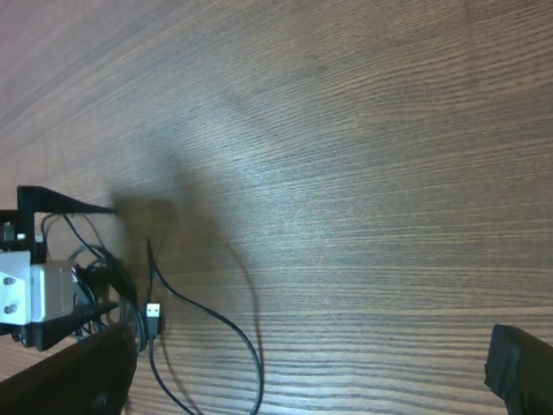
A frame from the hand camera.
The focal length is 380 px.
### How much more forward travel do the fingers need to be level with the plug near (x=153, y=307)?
I'd say 215 millimeters.

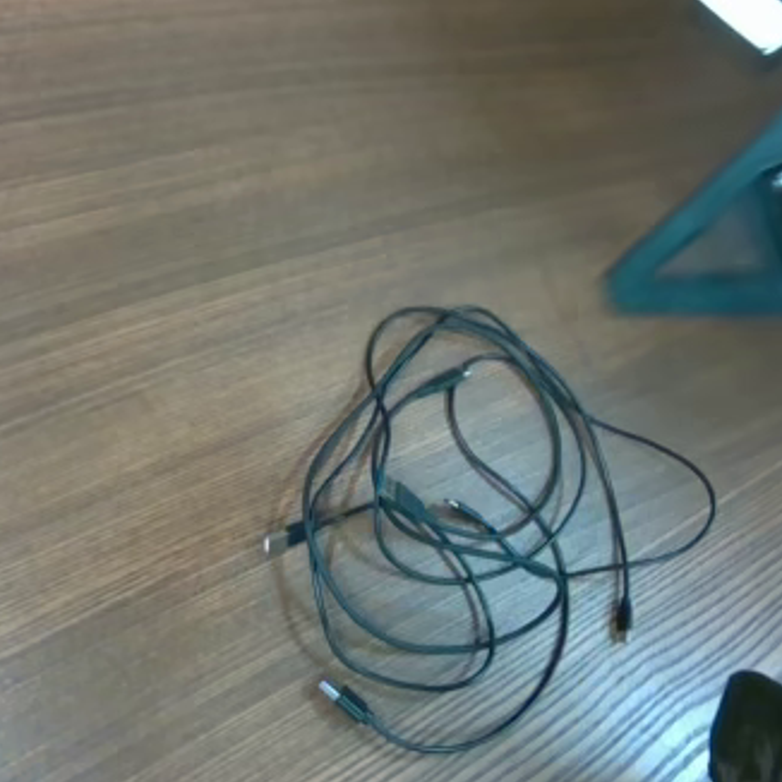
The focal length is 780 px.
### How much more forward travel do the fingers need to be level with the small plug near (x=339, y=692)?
I'd say 243 millimeters.

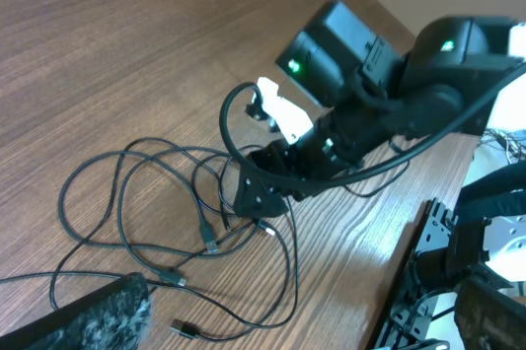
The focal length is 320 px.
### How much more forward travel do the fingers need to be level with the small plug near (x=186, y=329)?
I'd say 178 millimeters.

